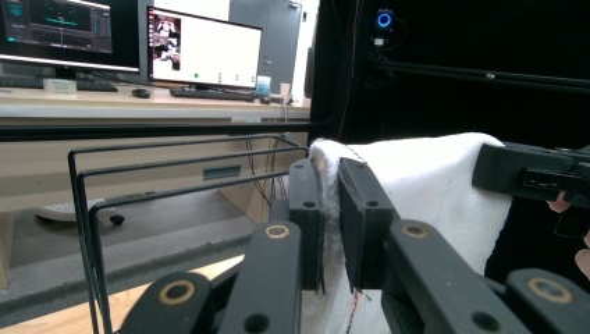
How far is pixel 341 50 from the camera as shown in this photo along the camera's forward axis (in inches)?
55.44

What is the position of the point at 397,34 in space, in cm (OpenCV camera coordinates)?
(46.3, -60.6, 136.9)

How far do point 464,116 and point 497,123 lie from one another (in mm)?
124

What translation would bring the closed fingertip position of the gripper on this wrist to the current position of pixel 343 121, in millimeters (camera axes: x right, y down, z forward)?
(223, -230, 1367)

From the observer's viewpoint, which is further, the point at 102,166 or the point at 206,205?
the point at 206,205

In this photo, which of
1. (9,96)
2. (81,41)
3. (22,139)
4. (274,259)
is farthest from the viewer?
(81,41)

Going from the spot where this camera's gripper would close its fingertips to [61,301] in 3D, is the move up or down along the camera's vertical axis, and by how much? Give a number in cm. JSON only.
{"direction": "down", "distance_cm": 50.6}

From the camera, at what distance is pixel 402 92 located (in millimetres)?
1394

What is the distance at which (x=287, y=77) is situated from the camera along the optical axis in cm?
523.1

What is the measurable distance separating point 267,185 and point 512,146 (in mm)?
1634

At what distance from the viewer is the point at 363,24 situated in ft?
4.452

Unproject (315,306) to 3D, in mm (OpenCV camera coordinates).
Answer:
(6, 41, 89)

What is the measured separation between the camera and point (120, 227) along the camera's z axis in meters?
1.636

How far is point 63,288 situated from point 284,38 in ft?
15.226

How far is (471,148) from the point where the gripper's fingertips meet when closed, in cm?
10.0

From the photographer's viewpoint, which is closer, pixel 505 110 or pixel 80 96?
pixel 505 110

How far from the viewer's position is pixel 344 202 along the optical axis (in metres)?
0.091

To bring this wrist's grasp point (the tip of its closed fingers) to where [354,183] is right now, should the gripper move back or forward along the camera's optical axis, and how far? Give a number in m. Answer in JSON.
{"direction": "back", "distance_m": 0.025}

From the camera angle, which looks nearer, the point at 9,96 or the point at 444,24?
the point at 9,96

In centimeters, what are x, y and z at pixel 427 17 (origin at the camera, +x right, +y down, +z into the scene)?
(55.3, -62.6, 125.3)

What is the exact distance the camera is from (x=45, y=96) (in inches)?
42.27

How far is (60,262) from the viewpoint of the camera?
4.373 ft

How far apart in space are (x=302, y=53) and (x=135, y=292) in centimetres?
521.7

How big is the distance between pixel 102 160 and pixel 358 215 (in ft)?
4.667

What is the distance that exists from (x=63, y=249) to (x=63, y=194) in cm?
39.5

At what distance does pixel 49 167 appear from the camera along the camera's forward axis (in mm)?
1139

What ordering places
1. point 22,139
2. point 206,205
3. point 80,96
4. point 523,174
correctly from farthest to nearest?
point 206,205, point 80,96, point 22,139, point 523,174
